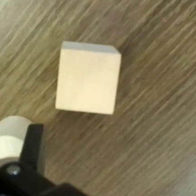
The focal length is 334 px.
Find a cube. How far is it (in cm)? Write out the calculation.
Location: (89, 80)
Endpoints: (58, 75), (118, 81)
Size in the image = sqrt((118 - 58)^2 + (81 - 75)^2) = 60 px
Physical size ≈ 3.0 cm
Depth = focal length * physical size / size in the image = 334 * 3.0 / 60 = 16.7 cm
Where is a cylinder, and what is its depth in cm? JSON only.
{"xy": [4, 145], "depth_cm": 17.6}
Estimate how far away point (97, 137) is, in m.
0.206
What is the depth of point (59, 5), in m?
0.183
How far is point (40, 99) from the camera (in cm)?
20.0
